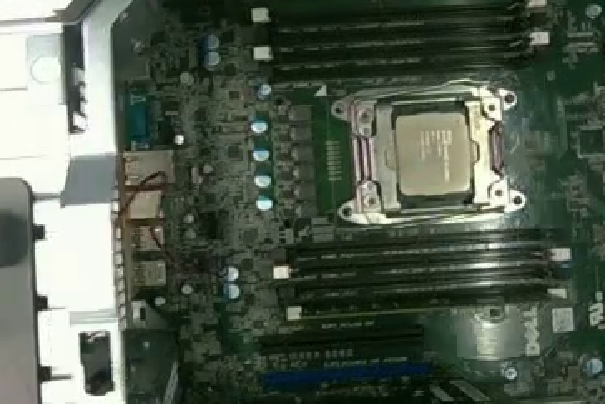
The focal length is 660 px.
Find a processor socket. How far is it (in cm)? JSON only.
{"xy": [427, 155], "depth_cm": 35.3}
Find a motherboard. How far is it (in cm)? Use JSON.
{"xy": [401, 203], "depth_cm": 35.4}
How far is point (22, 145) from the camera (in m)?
0.372
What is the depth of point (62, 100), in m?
0.222
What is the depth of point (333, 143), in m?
0.358
